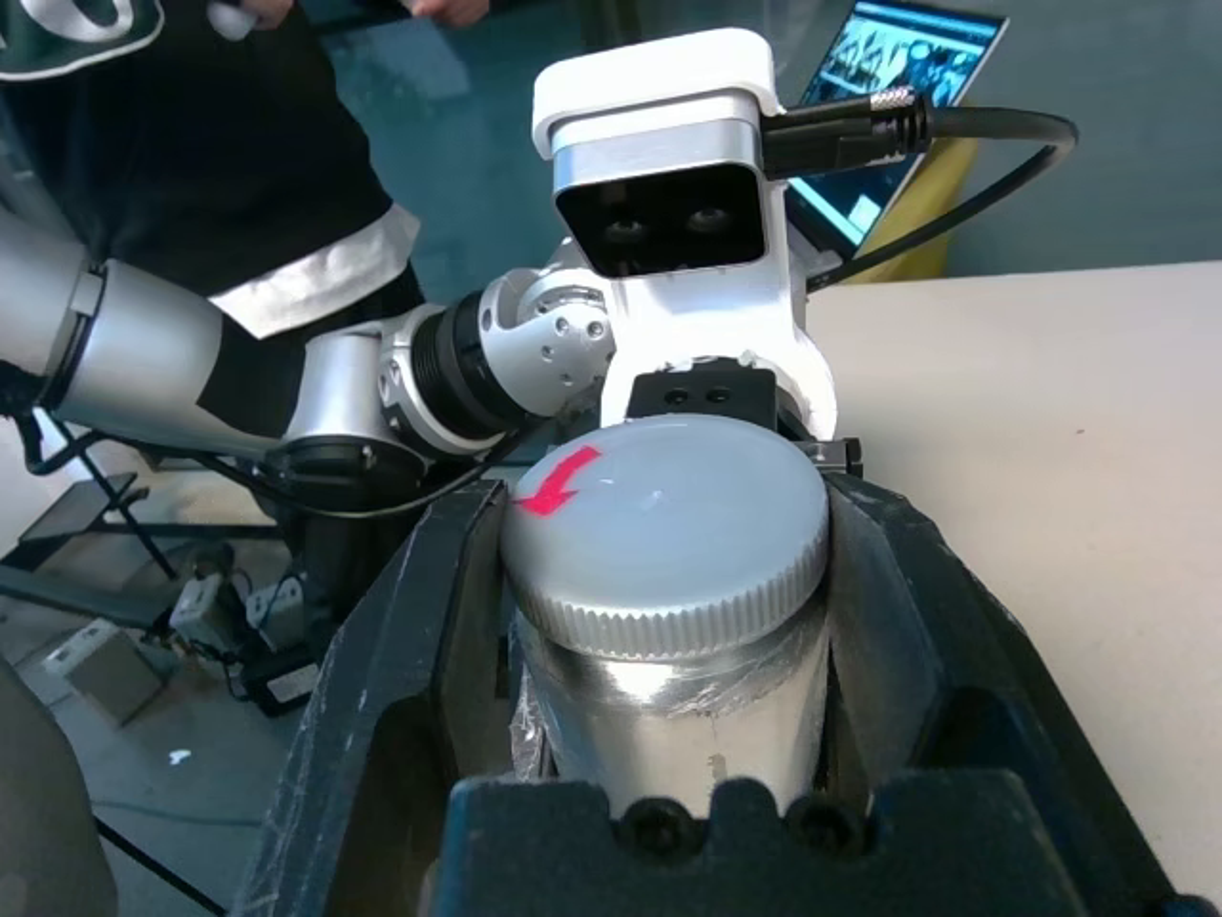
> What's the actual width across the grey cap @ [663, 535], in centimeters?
Something like 5.1 centimeters.
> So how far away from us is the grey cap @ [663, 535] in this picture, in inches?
The grey cap @ [663, 535] sits about 4.6 inches away.
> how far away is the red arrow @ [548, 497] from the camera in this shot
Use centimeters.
Maybe 12.9 centimeters.
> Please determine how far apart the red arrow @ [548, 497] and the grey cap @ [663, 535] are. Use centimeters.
Roughly 2.3 centimeters.
